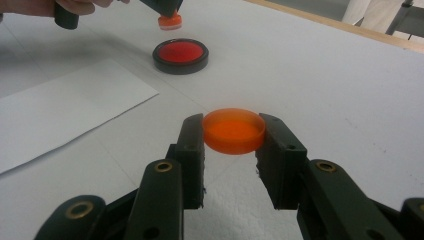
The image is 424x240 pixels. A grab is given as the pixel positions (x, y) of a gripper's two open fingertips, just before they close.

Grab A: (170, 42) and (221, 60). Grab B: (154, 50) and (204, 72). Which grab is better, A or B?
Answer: B

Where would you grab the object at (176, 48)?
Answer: [[144, 60], [216, 56]]

